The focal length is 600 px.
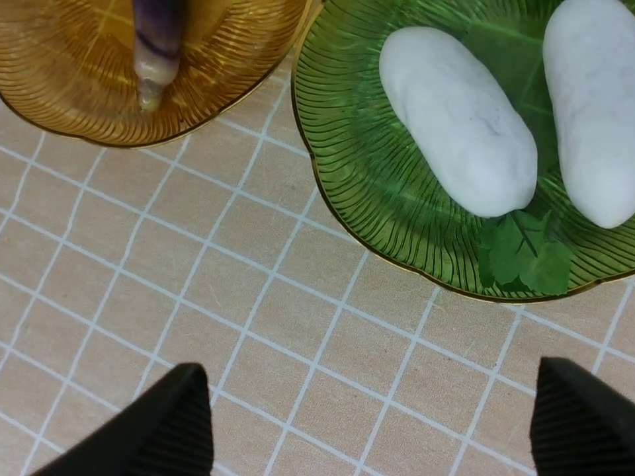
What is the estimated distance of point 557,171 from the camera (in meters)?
0.347

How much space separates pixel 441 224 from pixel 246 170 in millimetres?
128

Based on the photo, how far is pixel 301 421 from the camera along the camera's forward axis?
0.354 m

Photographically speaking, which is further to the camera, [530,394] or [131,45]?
[131,45]

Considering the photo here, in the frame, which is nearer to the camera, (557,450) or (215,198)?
(557,450)

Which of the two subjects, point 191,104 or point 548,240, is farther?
point 191,104

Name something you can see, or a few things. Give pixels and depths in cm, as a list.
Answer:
- green plate [377, 218]: 34.7 cm

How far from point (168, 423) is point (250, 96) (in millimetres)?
319

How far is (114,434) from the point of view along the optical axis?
0.089 meters

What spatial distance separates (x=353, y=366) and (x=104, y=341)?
0.159 meters

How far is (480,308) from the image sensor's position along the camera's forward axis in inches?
13.51

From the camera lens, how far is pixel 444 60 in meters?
0.321

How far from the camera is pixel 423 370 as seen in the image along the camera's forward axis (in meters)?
0.345

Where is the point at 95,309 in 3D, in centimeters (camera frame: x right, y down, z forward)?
(-14.1, 4.5, 39.0)

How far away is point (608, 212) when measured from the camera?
306 millimetres

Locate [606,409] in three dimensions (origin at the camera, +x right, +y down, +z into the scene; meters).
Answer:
(0.044, 0.026, 0.089)

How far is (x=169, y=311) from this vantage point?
1.247ft

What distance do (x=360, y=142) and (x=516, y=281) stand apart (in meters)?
0.127
